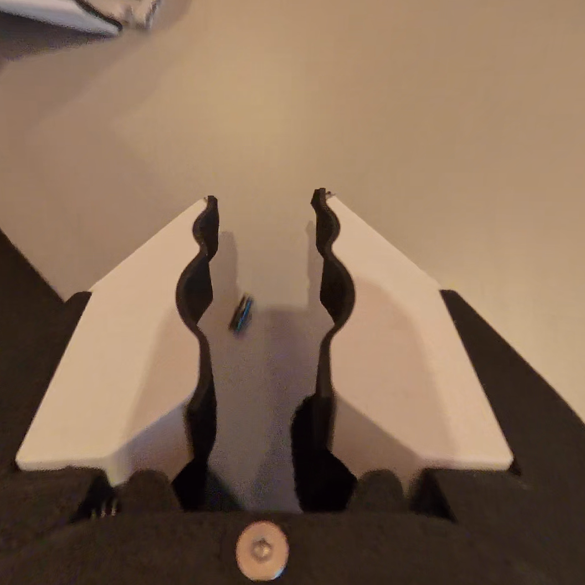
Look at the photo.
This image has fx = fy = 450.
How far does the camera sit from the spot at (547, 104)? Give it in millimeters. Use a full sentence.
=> The spot at (547, 104) lies at roughly 182 mm from the camera.
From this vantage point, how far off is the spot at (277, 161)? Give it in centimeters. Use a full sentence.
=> Looking through the camera, the spot at (277, 161) is about 19.8 cm away.
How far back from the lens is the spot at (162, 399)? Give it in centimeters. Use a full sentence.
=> The z-distance from the camera to the spot at (162, 399) is 7.2 cm.
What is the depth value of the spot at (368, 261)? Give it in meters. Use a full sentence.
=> The distance between the lens and the spot at (368, 261) is 0.103 m.
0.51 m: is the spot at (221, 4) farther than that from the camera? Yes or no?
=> No.
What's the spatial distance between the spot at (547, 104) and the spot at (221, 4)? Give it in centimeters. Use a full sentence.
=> As the crow flies, the spot at (547, 104) to the spot at (221, 4) is 16.2 cm.
